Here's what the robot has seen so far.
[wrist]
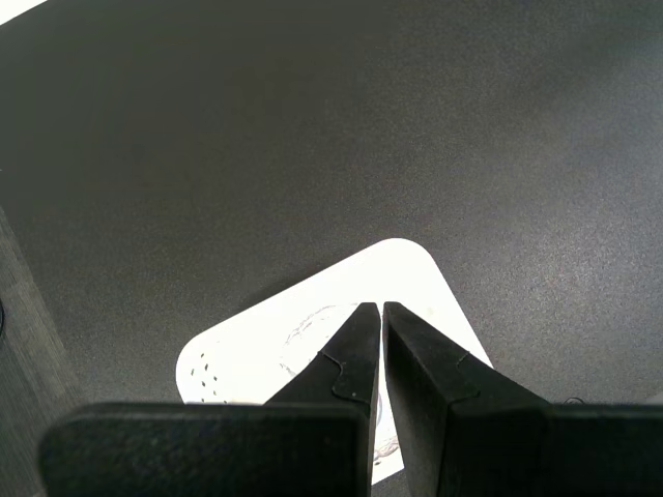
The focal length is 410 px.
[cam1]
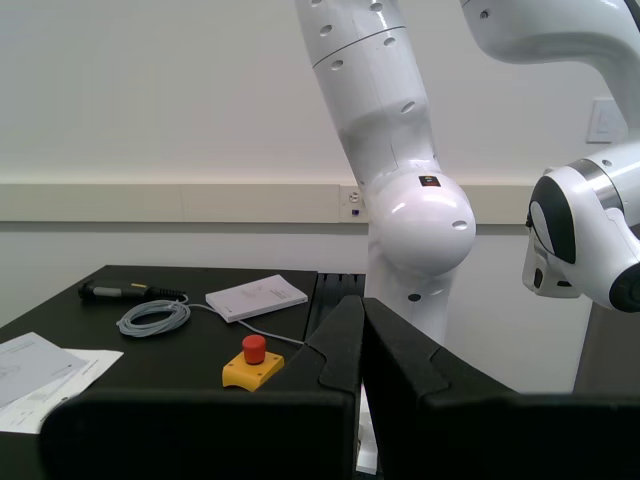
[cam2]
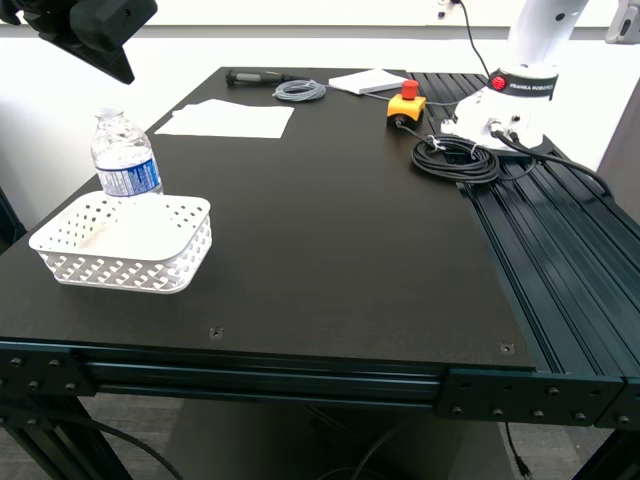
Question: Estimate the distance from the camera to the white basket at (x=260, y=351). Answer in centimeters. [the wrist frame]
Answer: 31.8 centimeters

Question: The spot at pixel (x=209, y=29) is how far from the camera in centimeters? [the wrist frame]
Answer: 36.4 centimeters

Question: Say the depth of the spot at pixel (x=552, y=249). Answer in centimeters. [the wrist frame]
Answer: 32.1 centimeters

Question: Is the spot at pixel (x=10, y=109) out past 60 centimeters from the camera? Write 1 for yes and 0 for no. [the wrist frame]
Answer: 0

